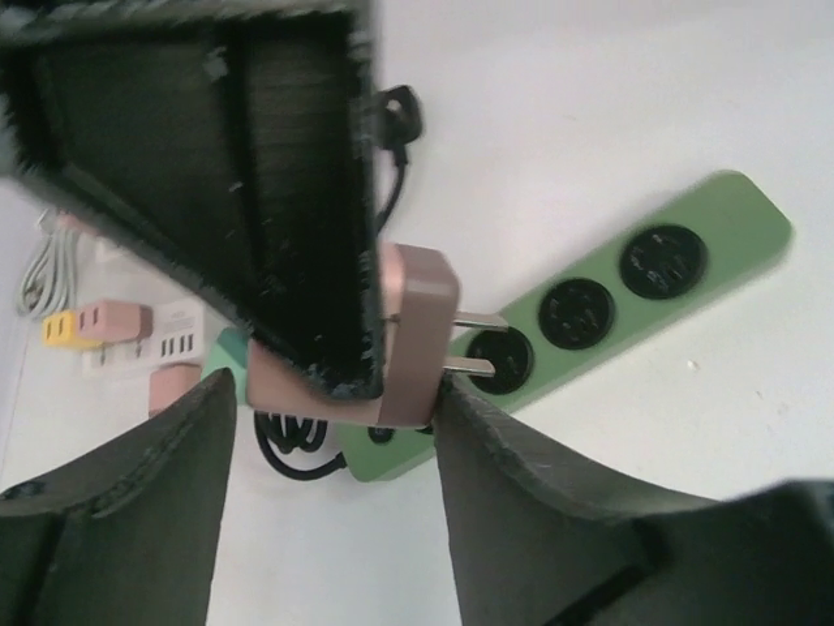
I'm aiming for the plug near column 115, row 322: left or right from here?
left
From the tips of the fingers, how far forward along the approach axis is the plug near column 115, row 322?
0.186 meters
